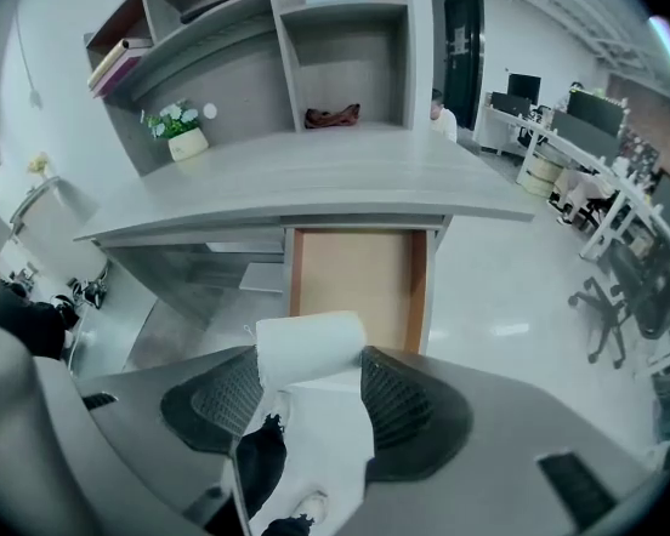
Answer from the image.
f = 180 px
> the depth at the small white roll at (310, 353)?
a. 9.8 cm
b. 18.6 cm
a
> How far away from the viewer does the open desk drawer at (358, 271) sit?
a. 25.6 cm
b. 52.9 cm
a
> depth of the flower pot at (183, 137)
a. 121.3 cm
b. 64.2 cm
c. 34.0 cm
c
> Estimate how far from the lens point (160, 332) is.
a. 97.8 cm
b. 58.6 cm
b
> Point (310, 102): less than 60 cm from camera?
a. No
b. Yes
b
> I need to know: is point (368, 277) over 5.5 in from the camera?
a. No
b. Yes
b
